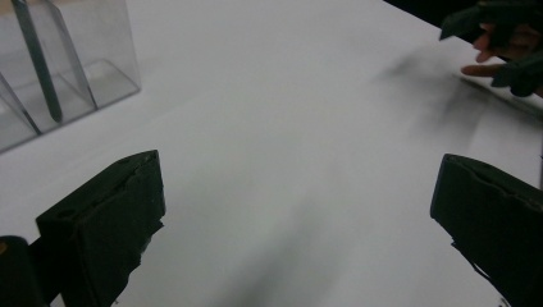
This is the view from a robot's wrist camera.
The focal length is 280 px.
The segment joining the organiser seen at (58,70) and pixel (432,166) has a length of 31 centimetres.
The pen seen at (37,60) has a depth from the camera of 17 centimetres.
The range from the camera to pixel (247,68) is 30 centimetres.
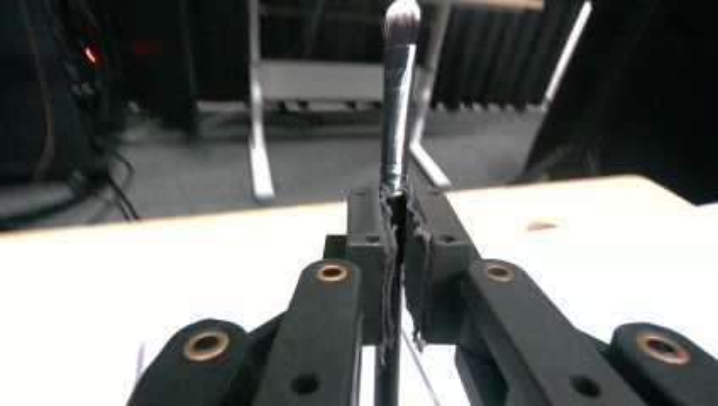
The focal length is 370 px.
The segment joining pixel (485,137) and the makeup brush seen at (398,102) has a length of 210 centimetres.
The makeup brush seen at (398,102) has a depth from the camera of 11 centimetres.
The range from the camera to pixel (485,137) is 206 centimetres.
